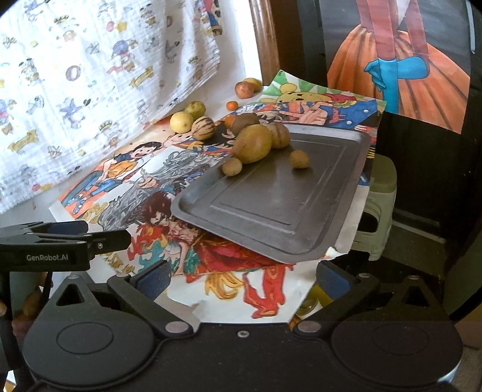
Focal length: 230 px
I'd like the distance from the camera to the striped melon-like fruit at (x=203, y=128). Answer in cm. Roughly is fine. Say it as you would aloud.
Forty-three centimetres.
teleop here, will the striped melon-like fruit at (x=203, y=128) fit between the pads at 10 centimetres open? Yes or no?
Yes.
